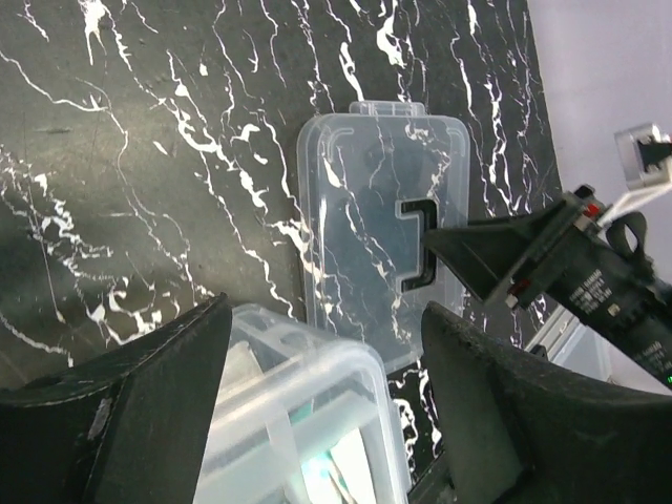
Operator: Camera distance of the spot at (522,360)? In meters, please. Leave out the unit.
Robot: 0.088
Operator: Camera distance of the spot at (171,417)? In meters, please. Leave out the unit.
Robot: 0.096
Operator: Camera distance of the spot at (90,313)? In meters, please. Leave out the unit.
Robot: 0.243
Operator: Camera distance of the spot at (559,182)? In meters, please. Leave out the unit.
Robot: 0.556
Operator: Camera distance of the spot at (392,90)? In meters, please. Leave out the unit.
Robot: 0.363
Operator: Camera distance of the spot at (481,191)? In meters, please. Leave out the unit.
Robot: 0.455
